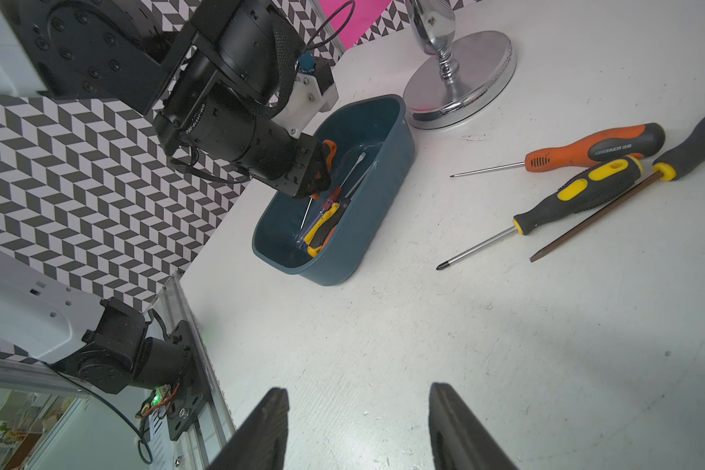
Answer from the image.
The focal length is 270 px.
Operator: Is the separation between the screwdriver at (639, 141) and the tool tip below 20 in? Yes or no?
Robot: yes
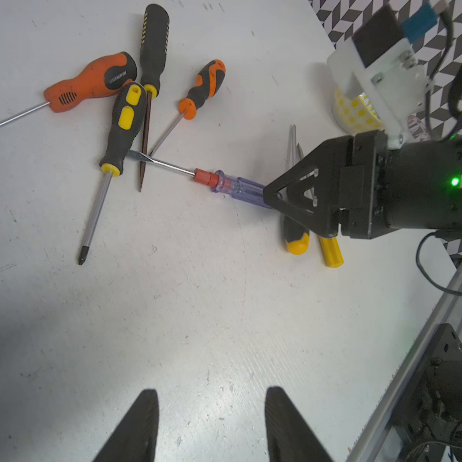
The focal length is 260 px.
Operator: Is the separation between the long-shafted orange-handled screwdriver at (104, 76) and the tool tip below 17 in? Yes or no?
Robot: yes
